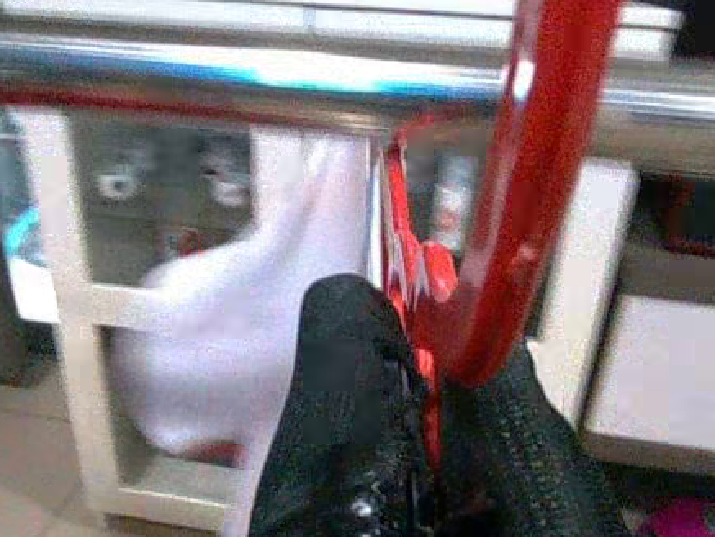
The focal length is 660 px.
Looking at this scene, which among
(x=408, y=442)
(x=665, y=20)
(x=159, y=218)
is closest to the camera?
(x=408, y=442)

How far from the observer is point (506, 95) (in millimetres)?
66

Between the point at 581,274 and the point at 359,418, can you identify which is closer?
the point at 359,418

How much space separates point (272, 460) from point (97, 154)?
850 millimetres

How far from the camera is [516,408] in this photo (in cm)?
6.7

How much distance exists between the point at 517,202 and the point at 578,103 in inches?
0.42

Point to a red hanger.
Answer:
(535, 113)

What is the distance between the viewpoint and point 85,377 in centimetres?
92.1

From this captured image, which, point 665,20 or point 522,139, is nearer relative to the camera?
point 522,139

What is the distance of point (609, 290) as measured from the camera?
74.9cm

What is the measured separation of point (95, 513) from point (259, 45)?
1147 mm

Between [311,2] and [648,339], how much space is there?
1.724 ft

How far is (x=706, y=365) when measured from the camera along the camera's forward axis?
759 mm

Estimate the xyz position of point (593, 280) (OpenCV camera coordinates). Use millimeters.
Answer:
(258, 13, 728)

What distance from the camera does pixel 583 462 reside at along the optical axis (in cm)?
6.3

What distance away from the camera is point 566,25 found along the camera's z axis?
60mm

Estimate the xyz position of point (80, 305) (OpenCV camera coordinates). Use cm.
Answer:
(-36.3, 4.8, 86.8)

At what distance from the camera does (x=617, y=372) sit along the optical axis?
783 millimetres
